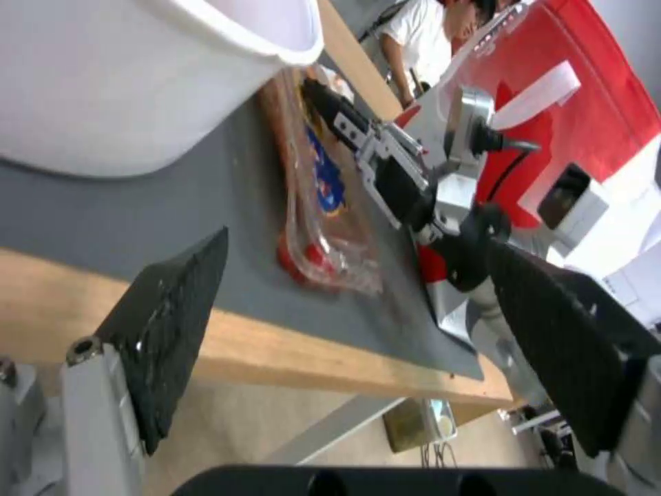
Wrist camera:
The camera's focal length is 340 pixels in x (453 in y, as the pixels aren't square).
Q: Tell me the distance from the camera to the point at [45, 237].
Options: 129 millimetres | 51 millimetres | 82 millimetres
A: 129 millimetres
Q: Work out how far the point at [18, 418] is from the camera's viewpoint.
Options: 70 millimetres | 42 millimetres
A: 70 millimetres
Q: What is the depth value of the point at [631, 245]?
Options: 1314 millimetres | 729 millimetres | 405 millimetres
A: 405 millimetres
Q: how far away is the point at [606, 84] from the point at [559, 65]
Options: 45 millimetres | 25 millimetres
A: 45 millimetres
